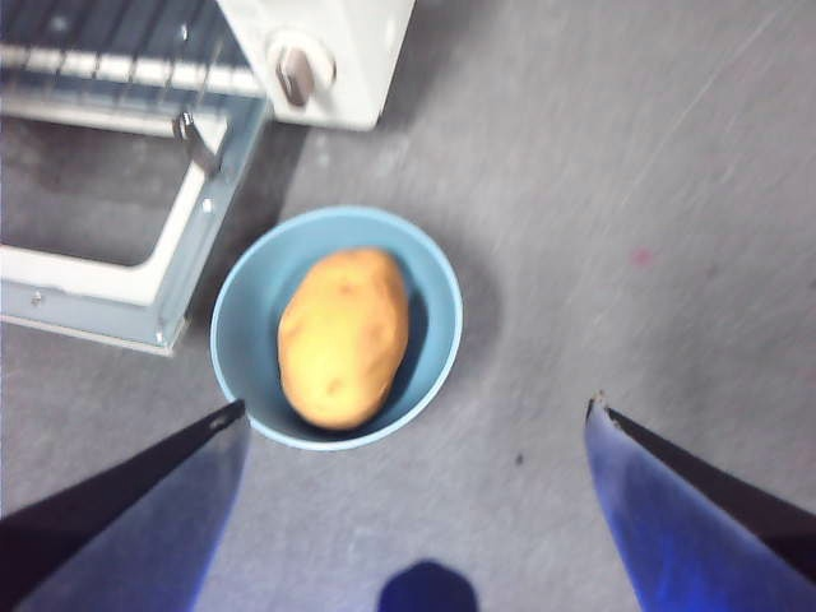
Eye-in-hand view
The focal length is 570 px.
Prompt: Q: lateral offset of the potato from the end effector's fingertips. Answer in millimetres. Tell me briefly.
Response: It's 33 millimeters to the left.

